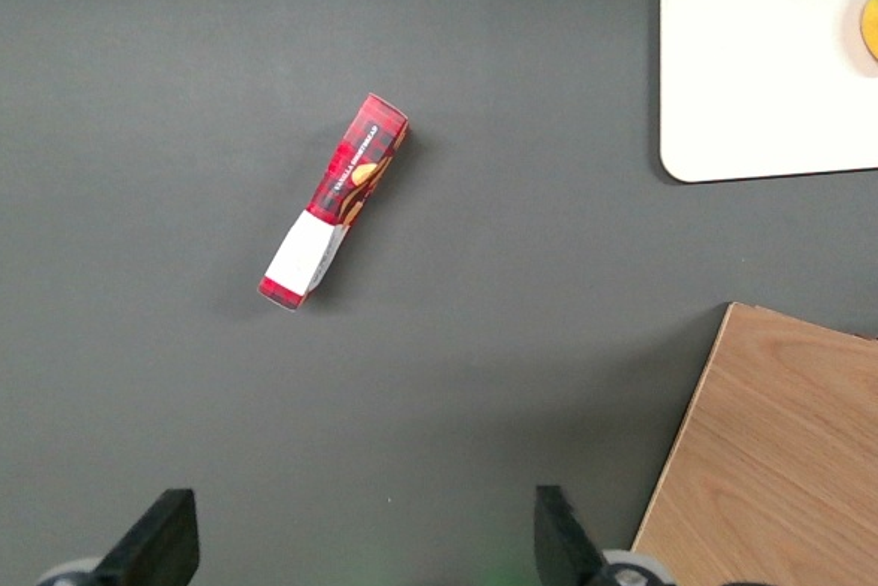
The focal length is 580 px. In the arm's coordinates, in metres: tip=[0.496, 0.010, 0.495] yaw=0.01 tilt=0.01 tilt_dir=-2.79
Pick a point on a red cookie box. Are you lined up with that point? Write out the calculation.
Red cookie box: pixel (335, 202)
Going straight down, the gripper lands at: (395, 278)
Offset right in the picture ≈ -0.050 m
Offset up in the picture ≈ 0.083 m
Picture right, in the arm's axes = (cos(yaw), sin(yaw)) = (cos(0.01), sin(0.01)) = (1.000, 0.010)
Picture up, in the arm's axes = (-sin(yaw), cos(yaw)) = (-0.010, 1.000)
Move = offset right * picture right + offset up * picture up = -0.050 * (1.000, 0.010) + 0.083 * (-0.010, 1.000) = (-0.051, 0.083) m
New position = tip + move = (0.496, 0.010) + (-0.051, 0.083) = (0.445, 0.093) m
Distance to move = sqrt((-0.051)^2 + 0.083^2) = 0.097 m
Lined up (within 0.02 m)? 0.097 >= 0.02, so no
